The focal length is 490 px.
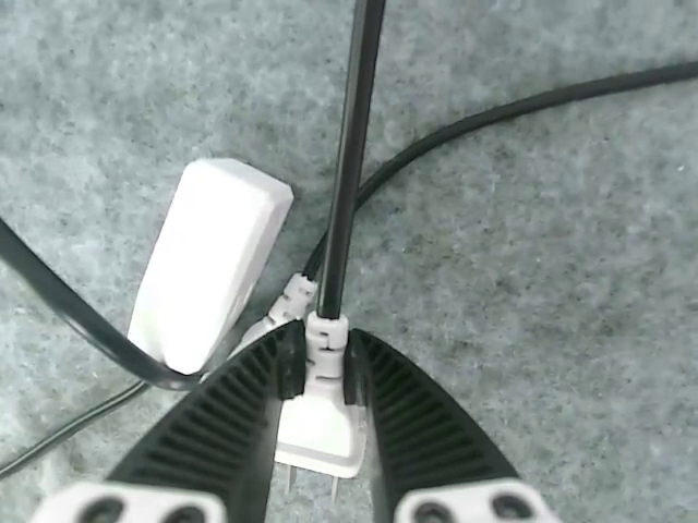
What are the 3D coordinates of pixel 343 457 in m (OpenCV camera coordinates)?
(0.000, 0.052, 0.127)

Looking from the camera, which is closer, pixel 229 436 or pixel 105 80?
pixel 229 436

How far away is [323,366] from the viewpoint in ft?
0.392

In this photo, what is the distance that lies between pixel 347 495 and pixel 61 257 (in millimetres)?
111

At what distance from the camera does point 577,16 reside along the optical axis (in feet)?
0.389

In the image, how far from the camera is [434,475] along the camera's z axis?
0.272ft

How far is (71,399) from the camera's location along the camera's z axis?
15.5 cm

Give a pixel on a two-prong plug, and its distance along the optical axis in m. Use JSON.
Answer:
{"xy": [319, 430], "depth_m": 0.125}

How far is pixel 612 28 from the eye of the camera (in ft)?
0.389

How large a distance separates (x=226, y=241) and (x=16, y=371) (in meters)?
0.097

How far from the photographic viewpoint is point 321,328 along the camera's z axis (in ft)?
0.381

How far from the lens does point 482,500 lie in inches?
2.93

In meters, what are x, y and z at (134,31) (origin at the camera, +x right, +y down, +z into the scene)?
(-0.055, -0.059, 0.131)

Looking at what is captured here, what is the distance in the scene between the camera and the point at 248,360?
0.108 m

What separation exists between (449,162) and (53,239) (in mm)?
115

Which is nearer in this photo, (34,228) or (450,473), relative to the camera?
(450,473)

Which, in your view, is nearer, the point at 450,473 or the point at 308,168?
the point at 450,473

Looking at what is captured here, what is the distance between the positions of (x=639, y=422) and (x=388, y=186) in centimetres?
9.5
